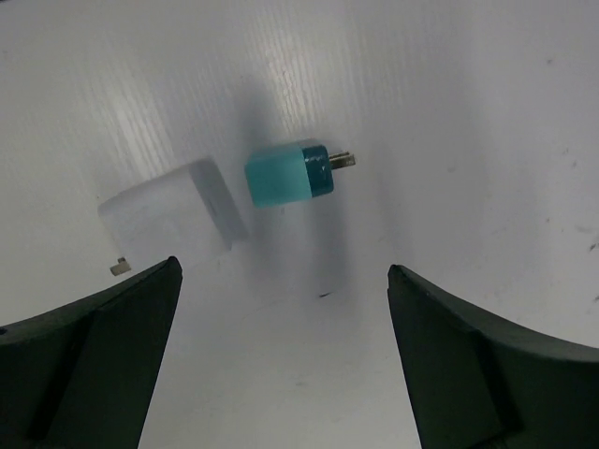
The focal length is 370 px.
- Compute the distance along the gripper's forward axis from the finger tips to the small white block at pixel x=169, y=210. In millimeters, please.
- The small white block at pixel x=169, y=210: 51 mm.
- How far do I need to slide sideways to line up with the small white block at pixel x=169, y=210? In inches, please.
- I'd say 2.5 in left.
